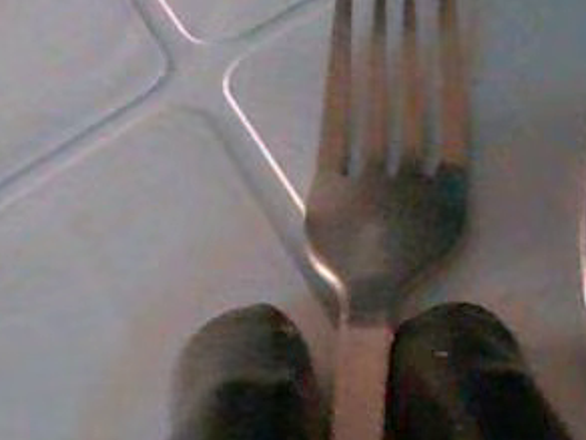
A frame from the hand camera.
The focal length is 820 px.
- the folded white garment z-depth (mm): Not in the image
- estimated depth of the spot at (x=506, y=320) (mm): 105
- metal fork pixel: (x=386, y=159)
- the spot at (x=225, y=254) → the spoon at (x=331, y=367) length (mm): Not in this picture
